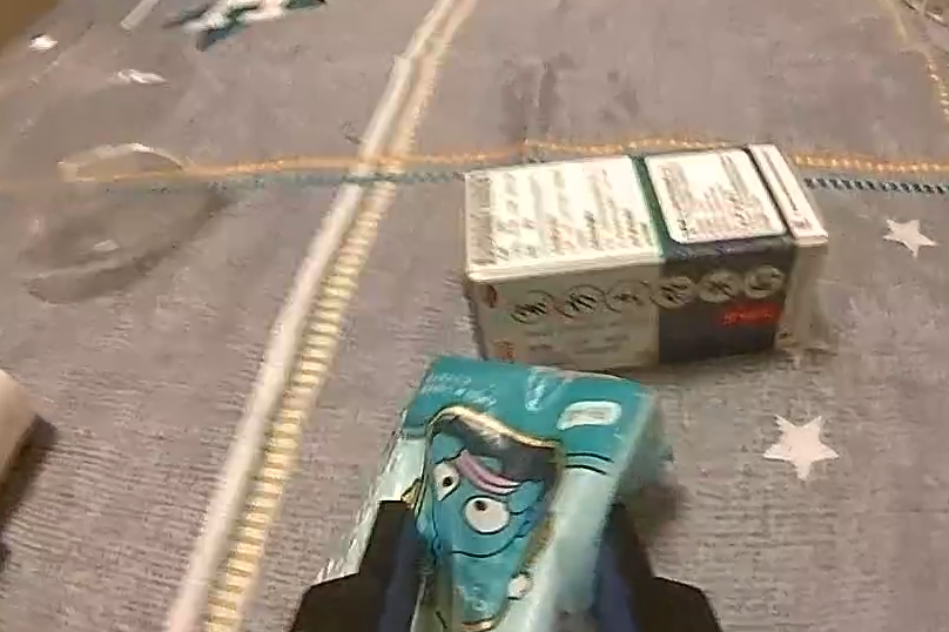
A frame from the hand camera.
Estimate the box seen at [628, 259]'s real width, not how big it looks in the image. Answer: It measures about 4.7 centimeters.
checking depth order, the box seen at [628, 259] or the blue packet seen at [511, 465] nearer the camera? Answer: The blue packet, it seems.
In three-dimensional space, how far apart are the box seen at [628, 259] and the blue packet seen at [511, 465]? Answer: Close to 4.8 centimeters.
